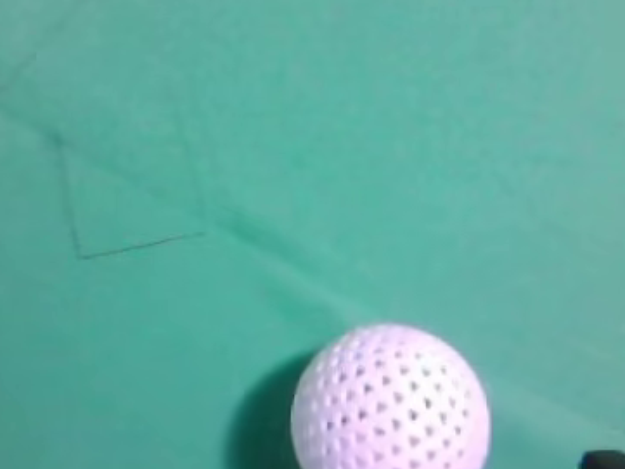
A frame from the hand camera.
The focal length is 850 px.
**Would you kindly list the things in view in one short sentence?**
There is a pale, dimpled ball on a green surface with thin dark lines, and a small black object at the lower right corner.

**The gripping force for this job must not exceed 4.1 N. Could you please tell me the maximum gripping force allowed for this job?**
4.1 N

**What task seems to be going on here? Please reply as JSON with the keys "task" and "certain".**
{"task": "possibly approaching a dimpled white ball to pick it up", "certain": false}

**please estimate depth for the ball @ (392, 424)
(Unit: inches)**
It's roughly 6.5 in from the lens.

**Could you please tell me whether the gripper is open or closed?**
Can't tell from this view

